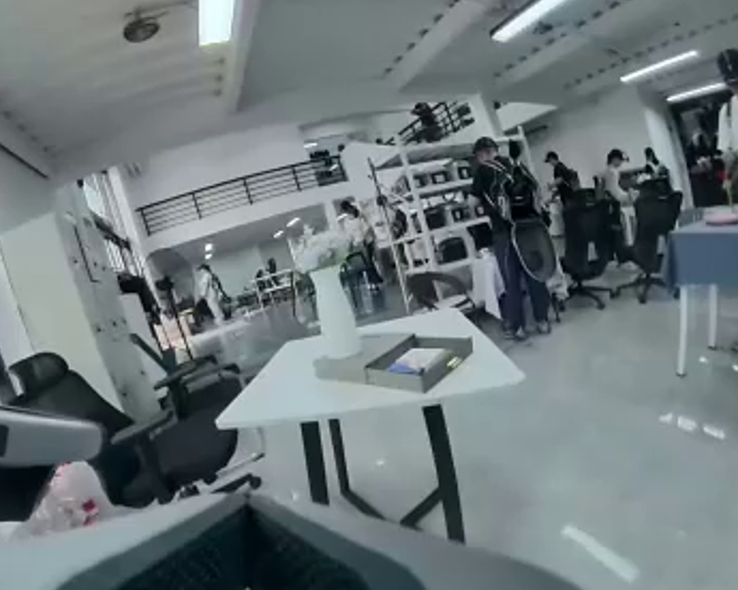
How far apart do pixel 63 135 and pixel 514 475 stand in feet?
13.008

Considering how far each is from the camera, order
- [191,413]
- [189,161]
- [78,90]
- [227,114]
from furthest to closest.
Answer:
[189,161] → [227,114] → [78,90] → [191,413]

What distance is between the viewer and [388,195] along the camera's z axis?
3.682 meters

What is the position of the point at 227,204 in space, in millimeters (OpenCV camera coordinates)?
(-2018, -1420, 4471)

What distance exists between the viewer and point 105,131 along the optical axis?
221.8 centimetres

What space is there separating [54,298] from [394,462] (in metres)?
2.117

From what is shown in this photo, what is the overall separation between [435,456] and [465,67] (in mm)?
4548

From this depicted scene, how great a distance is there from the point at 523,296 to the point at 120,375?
10.229 ft

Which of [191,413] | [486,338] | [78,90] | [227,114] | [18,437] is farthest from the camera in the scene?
[227,114]

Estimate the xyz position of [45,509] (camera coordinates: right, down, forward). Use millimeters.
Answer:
(-1340, 942, 739)

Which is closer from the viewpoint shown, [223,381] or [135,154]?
[223,381]

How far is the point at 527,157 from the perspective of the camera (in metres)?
4.009

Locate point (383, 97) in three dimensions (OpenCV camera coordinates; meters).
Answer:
(0.281, -2.275, 3.641)

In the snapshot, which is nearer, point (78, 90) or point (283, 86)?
point (78, 90)

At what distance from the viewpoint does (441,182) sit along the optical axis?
3.532 m

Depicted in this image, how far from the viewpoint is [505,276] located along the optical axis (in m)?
2.762

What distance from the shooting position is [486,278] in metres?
3.043

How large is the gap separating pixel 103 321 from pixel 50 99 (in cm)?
179.0

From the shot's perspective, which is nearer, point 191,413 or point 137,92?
point 191,413

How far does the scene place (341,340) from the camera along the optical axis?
832mm

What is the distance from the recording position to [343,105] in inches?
134.75

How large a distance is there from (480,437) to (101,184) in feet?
17.823

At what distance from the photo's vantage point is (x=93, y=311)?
4.885ft
